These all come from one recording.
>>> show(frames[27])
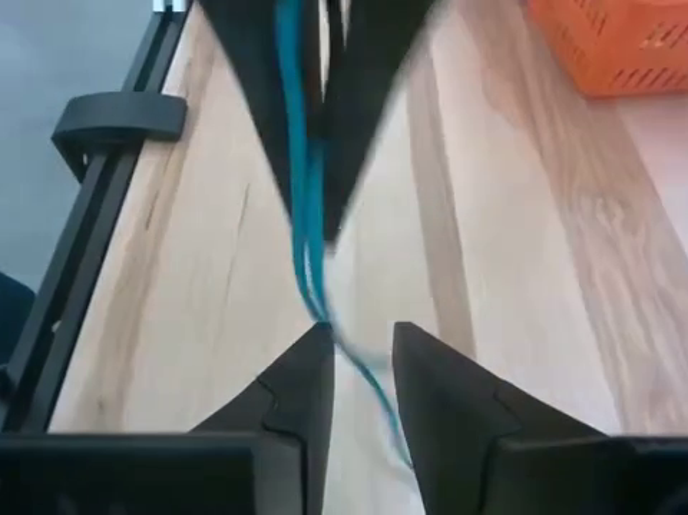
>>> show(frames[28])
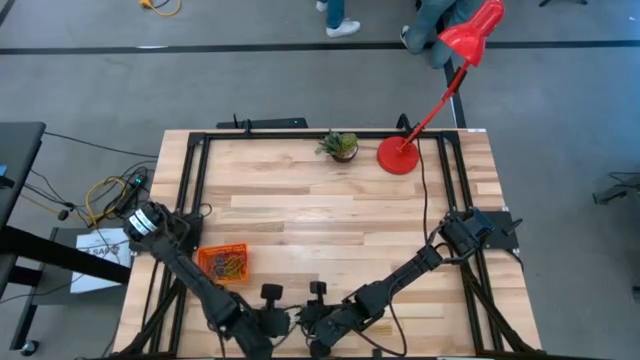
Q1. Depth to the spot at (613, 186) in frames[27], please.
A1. 8.3 inches

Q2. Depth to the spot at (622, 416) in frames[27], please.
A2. 6.1 inches

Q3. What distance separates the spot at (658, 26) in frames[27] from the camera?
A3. 8.0 inches

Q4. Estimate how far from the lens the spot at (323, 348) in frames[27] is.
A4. 3.5 inches

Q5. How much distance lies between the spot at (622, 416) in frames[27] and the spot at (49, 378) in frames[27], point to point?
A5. 7.5 inches

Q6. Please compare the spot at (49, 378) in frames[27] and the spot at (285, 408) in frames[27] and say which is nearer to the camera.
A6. the spot at (285, 408) in frames[27]

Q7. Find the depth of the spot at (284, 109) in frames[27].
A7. 3.9 inches

